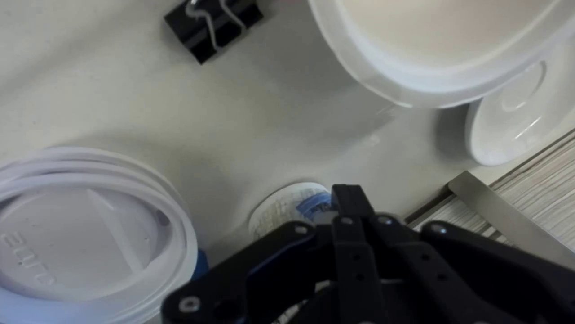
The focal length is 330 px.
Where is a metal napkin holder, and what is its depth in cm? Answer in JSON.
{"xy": [512, 220], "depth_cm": 24.3}
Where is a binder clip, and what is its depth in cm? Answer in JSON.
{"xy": [213, 27], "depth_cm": 11.8}
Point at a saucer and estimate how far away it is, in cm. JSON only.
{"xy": [516, 115], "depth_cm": 24.3}
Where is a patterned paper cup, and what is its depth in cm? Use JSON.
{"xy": [278, 209], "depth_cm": 19.6}
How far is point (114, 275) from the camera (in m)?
0.16
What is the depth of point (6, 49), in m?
0.11
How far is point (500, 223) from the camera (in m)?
0.24
